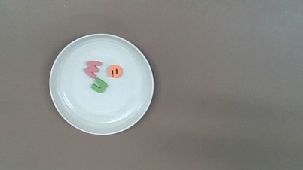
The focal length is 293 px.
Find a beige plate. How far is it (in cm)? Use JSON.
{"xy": [77, 108], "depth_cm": 59.0}
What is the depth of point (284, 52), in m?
0.55
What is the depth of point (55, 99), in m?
0.57
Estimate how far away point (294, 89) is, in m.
0.57
